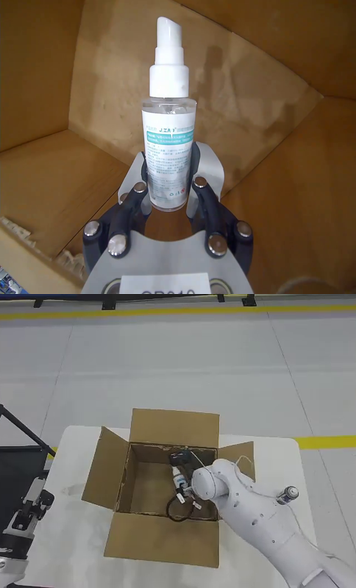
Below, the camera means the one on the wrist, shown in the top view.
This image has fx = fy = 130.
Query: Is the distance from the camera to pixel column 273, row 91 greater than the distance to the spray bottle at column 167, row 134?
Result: Yes
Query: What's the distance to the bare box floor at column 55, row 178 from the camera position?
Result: 16cm
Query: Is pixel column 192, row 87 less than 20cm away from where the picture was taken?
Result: Yes
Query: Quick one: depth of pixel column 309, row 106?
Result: 14cm
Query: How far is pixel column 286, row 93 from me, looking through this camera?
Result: 14cm
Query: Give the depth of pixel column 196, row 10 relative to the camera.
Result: 13cm
